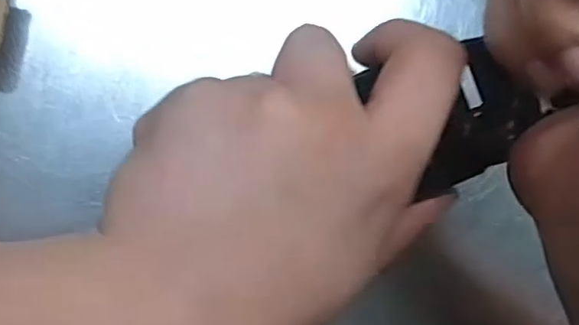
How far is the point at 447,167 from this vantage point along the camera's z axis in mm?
221

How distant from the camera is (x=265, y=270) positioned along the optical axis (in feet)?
0.50

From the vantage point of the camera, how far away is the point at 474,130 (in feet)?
0.72

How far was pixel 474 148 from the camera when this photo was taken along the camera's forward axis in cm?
22.0

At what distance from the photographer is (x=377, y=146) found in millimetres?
164

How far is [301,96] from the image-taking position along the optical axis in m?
0.16

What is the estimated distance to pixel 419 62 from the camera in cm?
18.0

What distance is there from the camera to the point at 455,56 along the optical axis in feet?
0.60

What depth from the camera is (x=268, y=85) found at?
0.15m

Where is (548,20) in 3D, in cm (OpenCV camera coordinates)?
(6.5, -3.7, 16.0)
